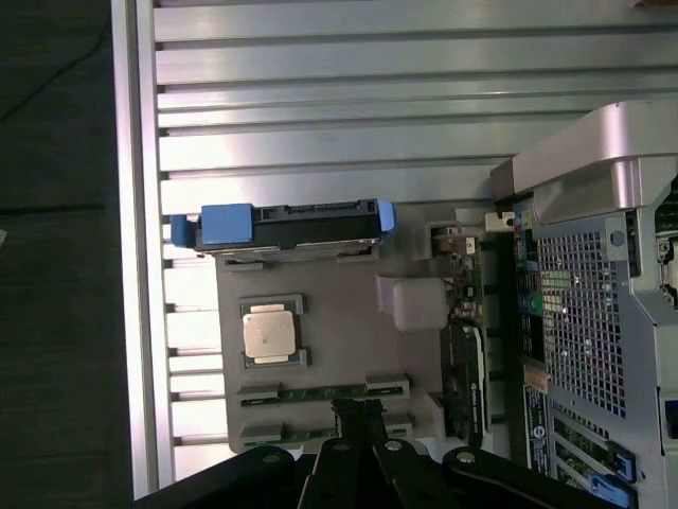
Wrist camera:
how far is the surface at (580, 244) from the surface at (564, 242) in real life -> 0.019 metres.
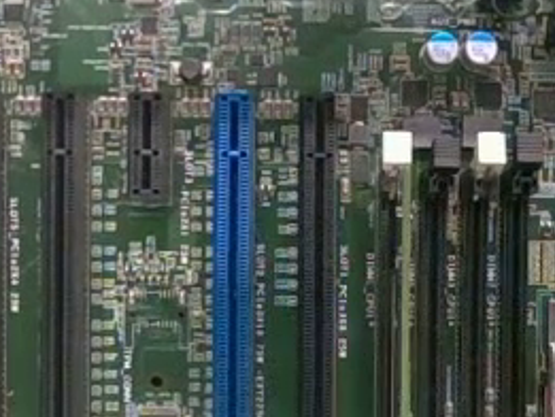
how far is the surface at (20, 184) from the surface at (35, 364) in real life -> 0.045 metres.
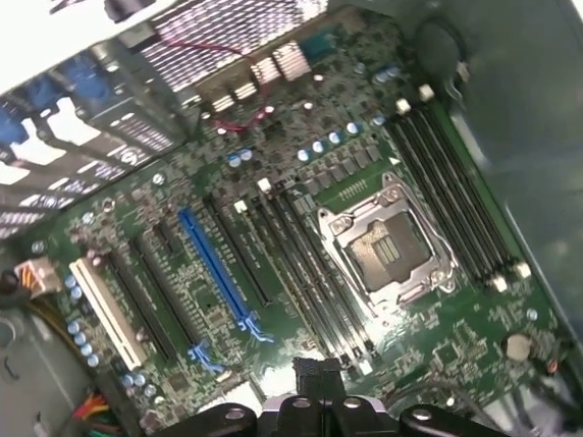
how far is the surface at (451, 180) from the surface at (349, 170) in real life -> 0.078 metres.
